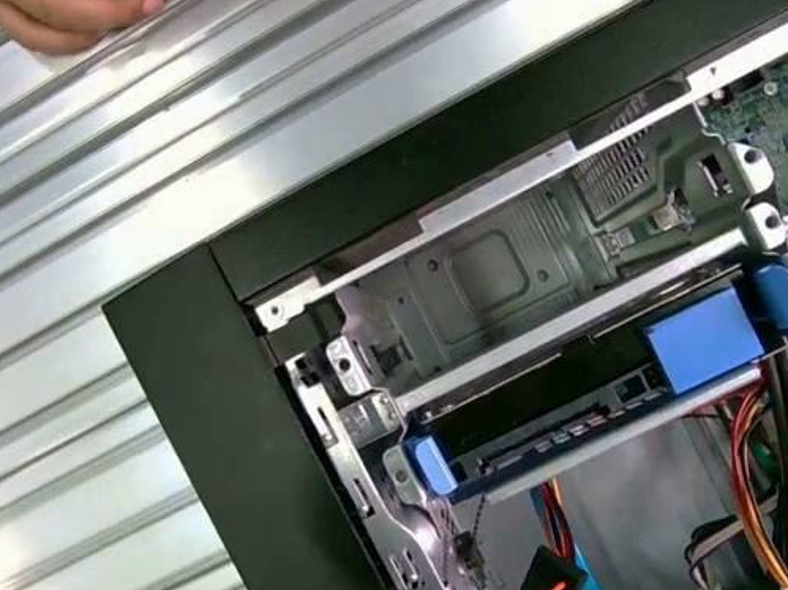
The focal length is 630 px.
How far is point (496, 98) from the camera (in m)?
0.155
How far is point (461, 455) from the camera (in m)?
0.183
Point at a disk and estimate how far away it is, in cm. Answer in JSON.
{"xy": [547, 426], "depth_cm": 18.0}
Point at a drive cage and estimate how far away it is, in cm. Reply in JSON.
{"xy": [499, 278], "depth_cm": 32.7}
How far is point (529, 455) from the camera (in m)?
0.189
